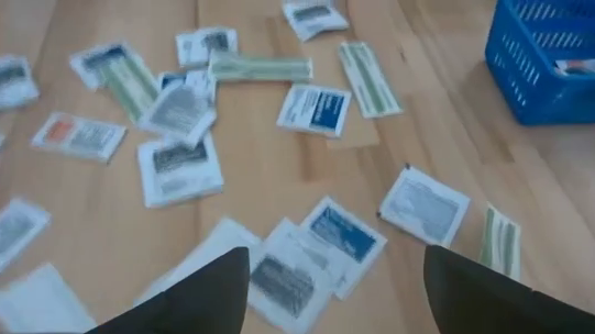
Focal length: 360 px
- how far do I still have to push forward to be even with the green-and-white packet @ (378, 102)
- I'd say 8.0 in.
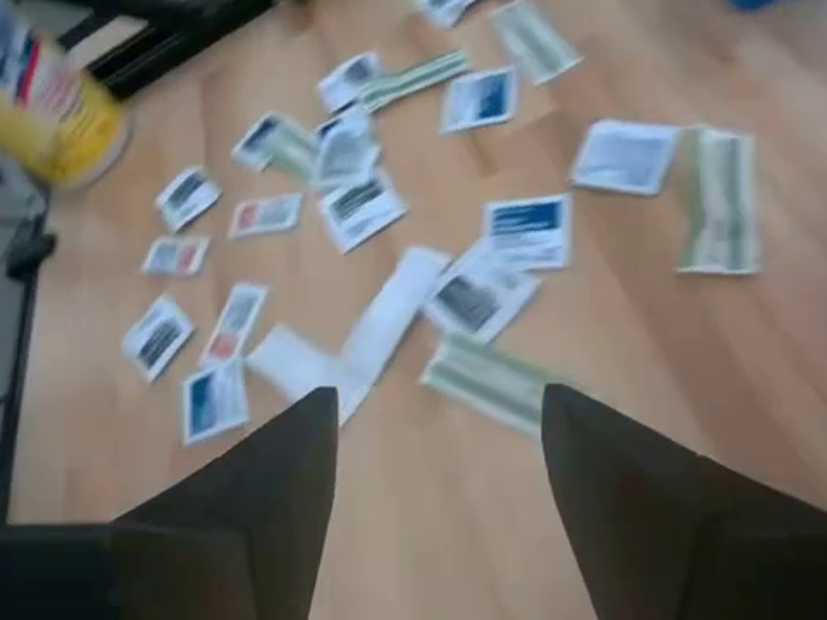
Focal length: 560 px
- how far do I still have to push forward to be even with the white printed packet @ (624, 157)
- I'd say 9.4 in.
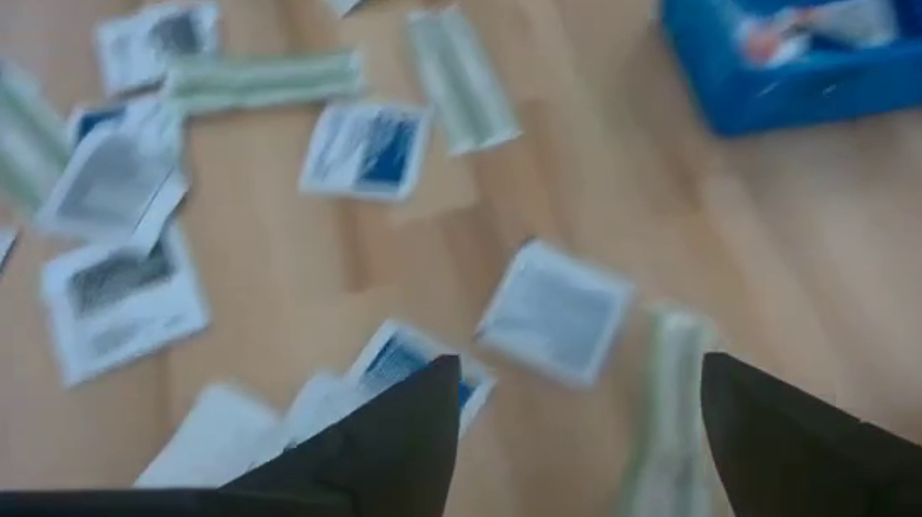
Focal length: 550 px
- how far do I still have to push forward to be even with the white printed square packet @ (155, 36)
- I'd say 7.7 in.
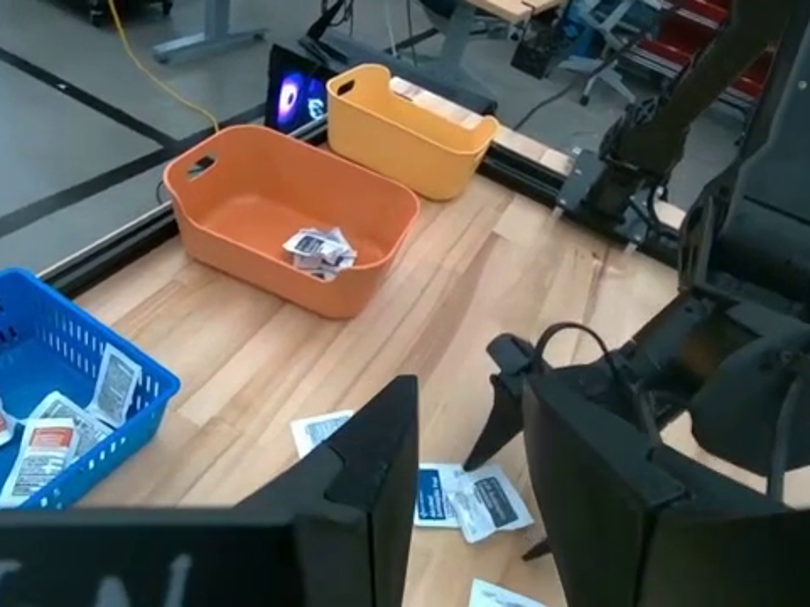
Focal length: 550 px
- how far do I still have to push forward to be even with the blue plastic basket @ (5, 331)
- I'd say 9.8 in.
